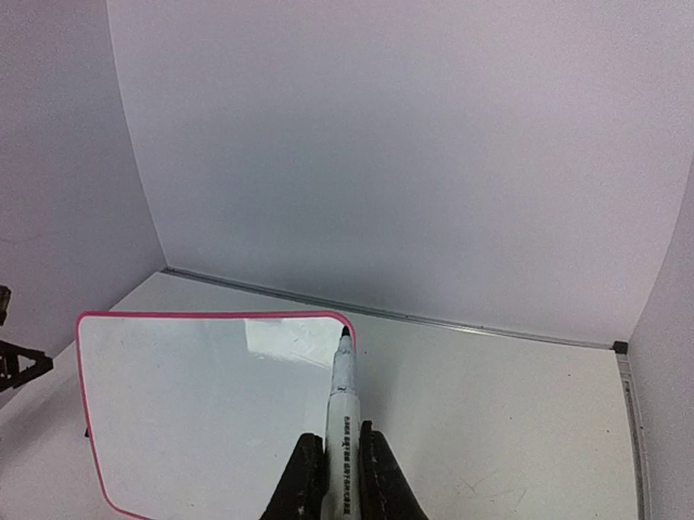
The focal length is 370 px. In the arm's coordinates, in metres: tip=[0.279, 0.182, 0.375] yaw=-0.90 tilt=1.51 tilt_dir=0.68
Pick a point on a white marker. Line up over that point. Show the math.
White marker: at (343, 400)
Going straight down, the gripper lands at: (347, 446)
Gap right in the image ≈ -0.001 m
Gap up in the image ≈ 0.015 m
Image right, in the arm's axes = (cos(yaw), sin(yaw)) = (cos(-0.90), sin(-0.90)) = (0.622, -0.783)
Image up, in the arm's axes = (-sin(yaw), cos(yaw)) = (0.783, 0.622)
Move = gap right * image right + gap up * image up = -0.001 * (0.622, -0.783) + 0.015 * (0.783, 0.622) = (0.011, 0.010) m
New position = tip + move = (0.279, 0.182) + (0.011, 0.010) = (0.290, 0.192) m
Distance to move = sqrt(0.011^2 + 0.010^2) = 0.015 m
Already lined up (within 0.02 m)? 0.015 < 0.02, so yes
